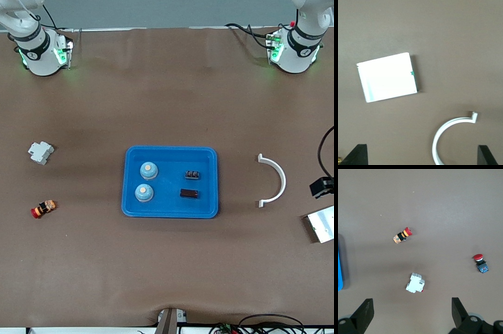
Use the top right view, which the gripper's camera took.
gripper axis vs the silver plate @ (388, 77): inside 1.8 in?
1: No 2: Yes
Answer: 1
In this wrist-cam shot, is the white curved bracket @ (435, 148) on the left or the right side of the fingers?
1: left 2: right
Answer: 2
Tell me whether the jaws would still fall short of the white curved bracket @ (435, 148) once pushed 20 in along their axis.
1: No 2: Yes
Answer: 1
